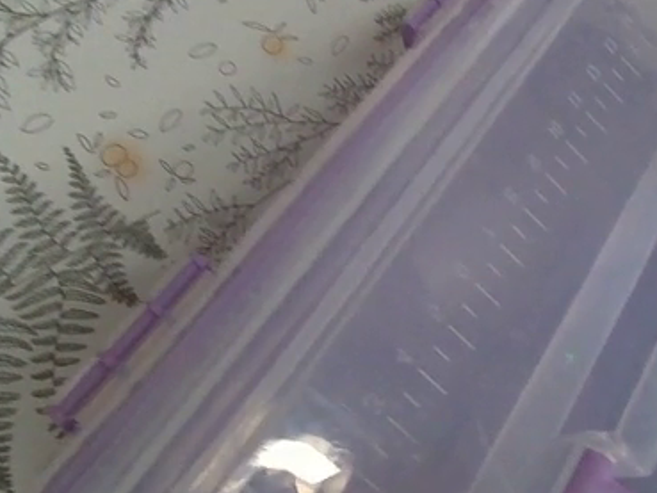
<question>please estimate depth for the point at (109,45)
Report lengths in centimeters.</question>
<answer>24.5 centimeters</answer>
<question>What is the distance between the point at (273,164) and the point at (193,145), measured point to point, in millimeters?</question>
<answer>31 millimeters</answer>
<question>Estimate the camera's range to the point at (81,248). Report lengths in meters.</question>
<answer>0.224 meters</answer>
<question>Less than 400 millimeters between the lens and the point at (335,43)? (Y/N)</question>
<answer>Y</answer>
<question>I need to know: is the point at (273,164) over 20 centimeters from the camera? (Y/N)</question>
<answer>Y</answer>
